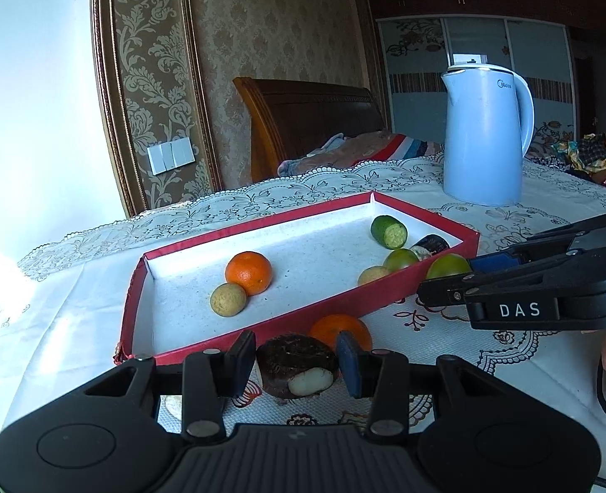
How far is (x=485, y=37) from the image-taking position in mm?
2502

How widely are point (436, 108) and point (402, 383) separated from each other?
3897 mm

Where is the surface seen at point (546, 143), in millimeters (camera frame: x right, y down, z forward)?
(2688, -1167, 2526)

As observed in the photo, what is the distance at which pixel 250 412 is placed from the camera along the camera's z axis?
170 mm

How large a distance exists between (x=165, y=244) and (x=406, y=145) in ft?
5.91

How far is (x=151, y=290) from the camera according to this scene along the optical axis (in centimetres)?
30.9

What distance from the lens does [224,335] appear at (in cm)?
18.5

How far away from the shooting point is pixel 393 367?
0.09m

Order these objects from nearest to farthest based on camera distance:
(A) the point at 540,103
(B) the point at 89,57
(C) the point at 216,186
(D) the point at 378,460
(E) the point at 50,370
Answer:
1. (D) the point at 378,460
2. (E) the point at 50,370
3. (B) the point at 89,57
4. (C) the point at 216,186
5. (A) the point at 540,103

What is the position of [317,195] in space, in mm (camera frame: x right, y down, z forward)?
(26, -92, 563)

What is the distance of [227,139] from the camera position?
1.20 metres

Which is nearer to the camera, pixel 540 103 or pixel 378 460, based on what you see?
pixel 378 460

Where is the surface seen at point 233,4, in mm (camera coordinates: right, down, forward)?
(-309, -1120, 1094)

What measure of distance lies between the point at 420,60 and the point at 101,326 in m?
3.93

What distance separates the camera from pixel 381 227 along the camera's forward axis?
1.084 feet

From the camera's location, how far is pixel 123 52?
0.69 m

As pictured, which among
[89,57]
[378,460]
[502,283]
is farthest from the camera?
[89,57]

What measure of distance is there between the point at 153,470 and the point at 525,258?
23.6 cm

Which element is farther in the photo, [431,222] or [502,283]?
[431,222]

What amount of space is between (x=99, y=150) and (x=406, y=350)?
35.10 inches

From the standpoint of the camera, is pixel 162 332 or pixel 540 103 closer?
pixel 162 332

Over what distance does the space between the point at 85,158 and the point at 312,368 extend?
2.915 feet

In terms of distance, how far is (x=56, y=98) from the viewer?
0.58 metres
